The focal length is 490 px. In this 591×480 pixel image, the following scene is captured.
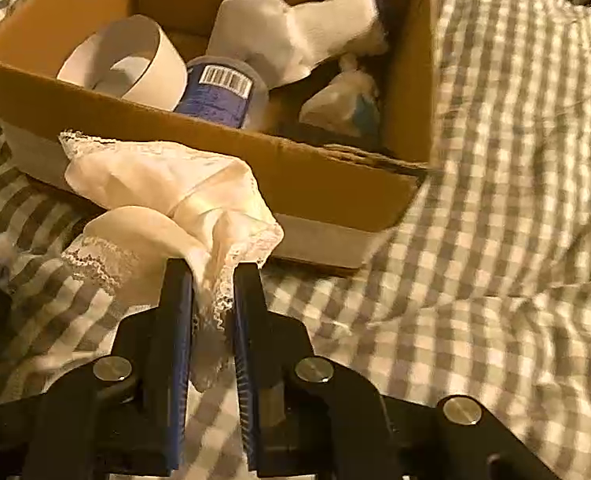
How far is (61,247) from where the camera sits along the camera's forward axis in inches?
10.33

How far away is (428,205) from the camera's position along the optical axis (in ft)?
1.03

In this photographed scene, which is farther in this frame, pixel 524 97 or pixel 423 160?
pixel 524 97

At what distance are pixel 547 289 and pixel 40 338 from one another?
0.29m

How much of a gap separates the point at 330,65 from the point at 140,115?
18.2 cm

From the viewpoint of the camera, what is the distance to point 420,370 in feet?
0.70

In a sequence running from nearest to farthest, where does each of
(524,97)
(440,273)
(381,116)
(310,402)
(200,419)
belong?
(310,402) → (200,419) → (440,273) → (381,116) → (524,97)

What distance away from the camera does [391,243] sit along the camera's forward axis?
296 mm

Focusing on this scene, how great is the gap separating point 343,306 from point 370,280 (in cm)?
2.3

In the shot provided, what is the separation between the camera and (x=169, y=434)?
0.07 metres

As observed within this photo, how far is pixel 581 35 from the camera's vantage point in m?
0.39

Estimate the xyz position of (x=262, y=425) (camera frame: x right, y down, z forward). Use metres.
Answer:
(-0.004, 0.030, 0.075)

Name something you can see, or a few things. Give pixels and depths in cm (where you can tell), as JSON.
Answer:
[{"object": "cardboard box", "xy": [335, 180], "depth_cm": 20.5}, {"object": "white lace-edged cloth", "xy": [172, 195]}, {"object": "blue tub", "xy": [223, 93], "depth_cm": 26.1}, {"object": "white sock", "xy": [306, 31], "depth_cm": 29.2}]

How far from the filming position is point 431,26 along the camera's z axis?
0.25 m

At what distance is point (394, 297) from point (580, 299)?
0.12m

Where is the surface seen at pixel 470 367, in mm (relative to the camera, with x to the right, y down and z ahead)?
(84, 63, 216)

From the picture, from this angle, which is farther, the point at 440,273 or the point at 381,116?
the point at 381,116

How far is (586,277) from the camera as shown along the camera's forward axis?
277 millimetres
